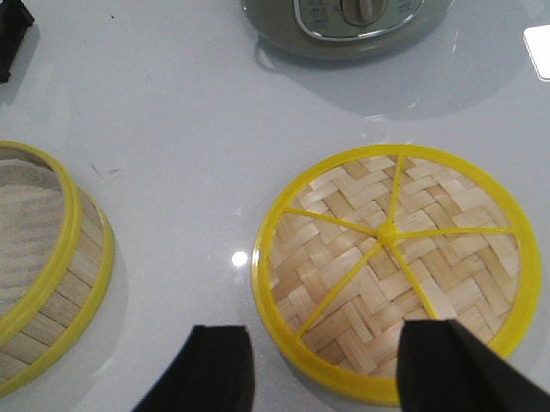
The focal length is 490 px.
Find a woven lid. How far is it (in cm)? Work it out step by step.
Position in the image: (396, 268)
Edge pixels: (263, 325), (522, 211)
Size in pixels = √((522 − 263)² + (325 − 211)²) = 283 px
True size ≈ 22.1 cm
Depth = focal length × true size ÷ size in pixels = 490 × 22.1 ÷ 283 = 38.3 cm
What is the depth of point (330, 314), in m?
0.35
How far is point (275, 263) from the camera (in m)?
0.39
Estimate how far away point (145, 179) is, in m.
0.49
